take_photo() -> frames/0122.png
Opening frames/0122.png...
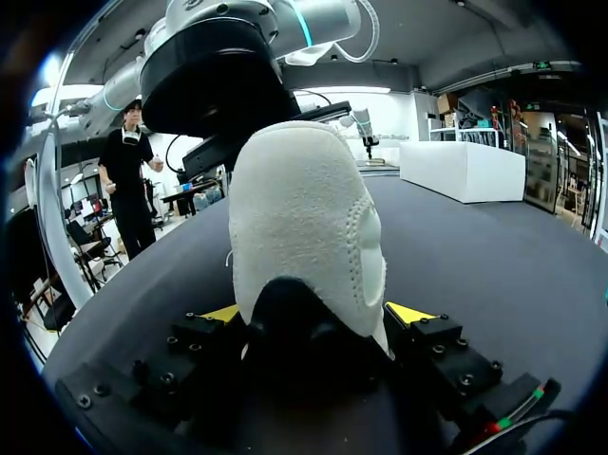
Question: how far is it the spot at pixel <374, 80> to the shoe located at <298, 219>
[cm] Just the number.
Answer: 522.7

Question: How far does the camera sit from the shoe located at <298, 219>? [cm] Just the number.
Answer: 7.0

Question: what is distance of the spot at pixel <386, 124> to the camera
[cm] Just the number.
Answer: 407.1

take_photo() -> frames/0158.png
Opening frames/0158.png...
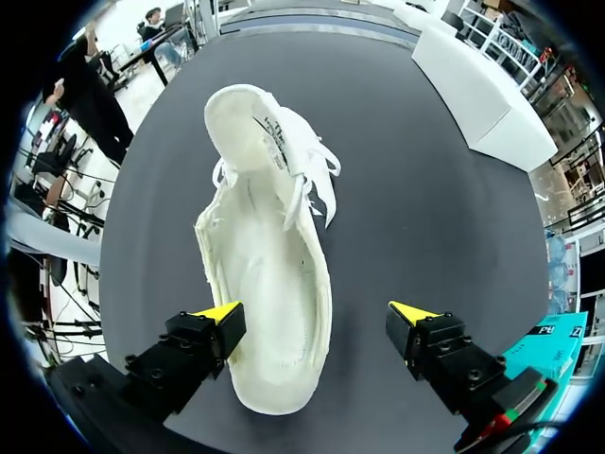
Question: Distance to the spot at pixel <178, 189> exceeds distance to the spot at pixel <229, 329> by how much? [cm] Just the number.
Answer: 12.8

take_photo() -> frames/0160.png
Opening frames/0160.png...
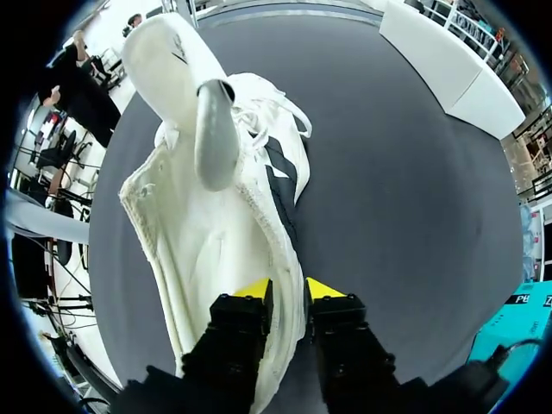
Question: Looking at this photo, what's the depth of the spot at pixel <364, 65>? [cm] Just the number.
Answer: 22.9

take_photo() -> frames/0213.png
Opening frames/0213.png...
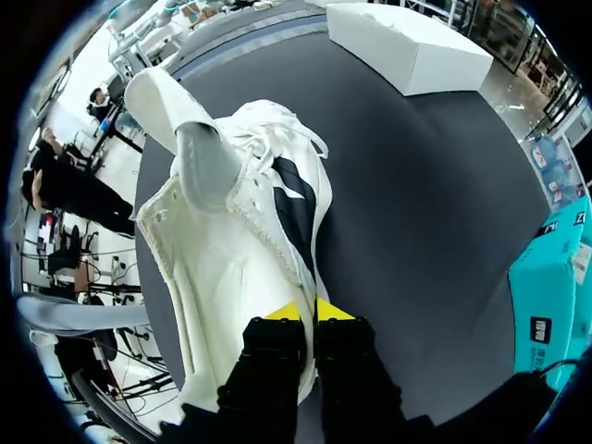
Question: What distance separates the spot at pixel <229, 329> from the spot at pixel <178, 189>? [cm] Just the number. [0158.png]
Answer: 22.1

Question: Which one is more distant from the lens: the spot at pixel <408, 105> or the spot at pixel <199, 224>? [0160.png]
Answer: spot at pixel <408, 105>

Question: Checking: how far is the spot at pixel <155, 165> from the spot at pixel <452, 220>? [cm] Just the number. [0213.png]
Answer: 64.5

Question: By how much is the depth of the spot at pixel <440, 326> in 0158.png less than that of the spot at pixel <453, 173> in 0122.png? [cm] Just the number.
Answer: 31.7

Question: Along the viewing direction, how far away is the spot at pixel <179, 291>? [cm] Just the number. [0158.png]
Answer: 18.8

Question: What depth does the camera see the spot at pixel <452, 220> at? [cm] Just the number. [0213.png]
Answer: 23.5

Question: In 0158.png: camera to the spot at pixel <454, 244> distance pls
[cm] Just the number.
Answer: 22.3

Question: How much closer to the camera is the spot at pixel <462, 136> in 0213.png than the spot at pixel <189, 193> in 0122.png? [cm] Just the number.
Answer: 123.1

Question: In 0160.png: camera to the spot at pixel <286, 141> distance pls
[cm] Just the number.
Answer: 15.8

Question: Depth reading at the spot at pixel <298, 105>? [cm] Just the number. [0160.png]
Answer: 20.3

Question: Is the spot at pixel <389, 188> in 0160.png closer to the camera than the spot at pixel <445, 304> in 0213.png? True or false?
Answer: true

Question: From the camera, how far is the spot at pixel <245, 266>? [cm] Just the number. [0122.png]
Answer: 7.6

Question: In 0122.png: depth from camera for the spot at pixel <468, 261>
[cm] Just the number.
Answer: 17.1

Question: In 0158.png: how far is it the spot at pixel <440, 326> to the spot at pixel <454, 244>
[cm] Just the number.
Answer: 20.8

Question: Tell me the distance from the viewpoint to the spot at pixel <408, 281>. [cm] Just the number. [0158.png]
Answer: 20.8

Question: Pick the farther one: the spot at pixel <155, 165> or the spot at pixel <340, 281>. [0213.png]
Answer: spot at pixel <155, 165>

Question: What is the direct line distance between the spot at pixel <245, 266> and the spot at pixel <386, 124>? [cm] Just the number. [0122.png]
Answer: 505.6

